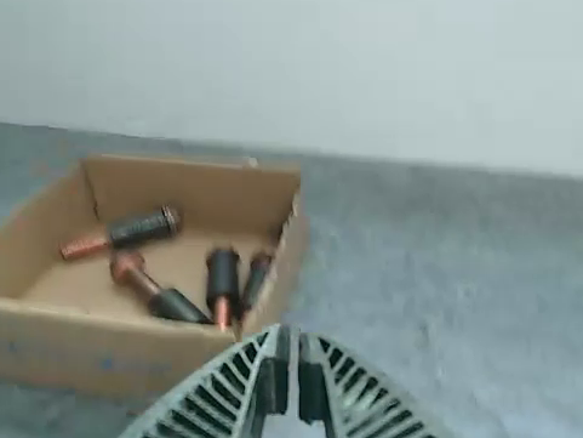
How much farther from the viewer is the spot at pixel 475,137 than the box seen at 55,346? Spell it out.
Nineteen centimetres.
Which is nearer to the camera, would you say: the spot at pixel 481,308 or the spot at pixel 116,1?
The spot at pixel 481,308.
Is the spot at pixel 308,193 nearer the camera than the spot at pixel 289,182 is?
No.
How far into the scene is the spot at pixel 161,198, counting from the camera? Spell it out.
Thirty-seven centimetres.
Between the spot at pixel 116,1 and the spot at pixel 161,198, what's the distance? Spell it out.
Nineteen centimetres.
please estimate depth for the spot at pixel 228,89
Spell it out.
Forty-seven centimetres.
